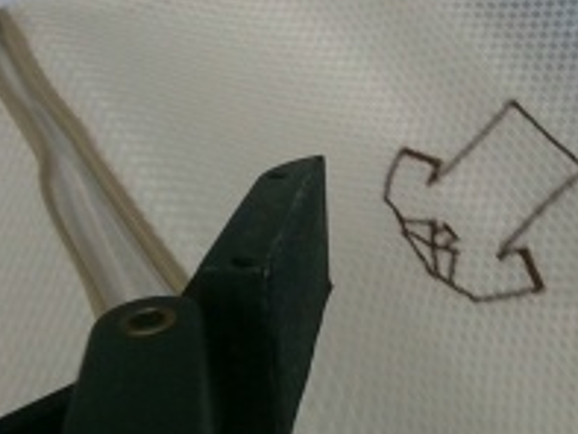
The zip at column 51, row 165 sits 21.5 cm from the camera.
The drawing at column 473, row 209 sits 19.3 cm from the camera.
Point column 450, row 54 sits 20.8 cm from the camera.
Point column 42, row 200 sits 21.5 cm from the camera.
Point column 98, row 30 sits 23.3 cm from the camera.
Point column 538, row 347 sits 17.7 cm from the camera.
